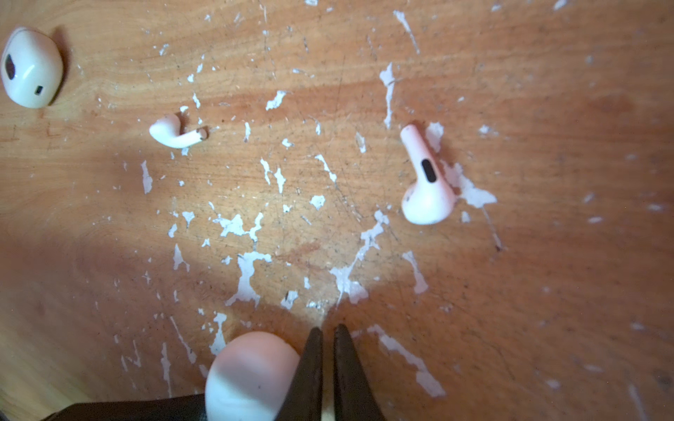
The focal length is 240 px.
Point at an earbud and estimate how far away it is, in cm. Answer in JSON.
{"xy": [165, 130], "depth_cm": 12.8}
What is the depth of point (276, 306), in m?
0.110
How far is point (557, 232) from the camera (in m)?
0.072
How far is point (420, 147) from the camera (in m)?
0.078
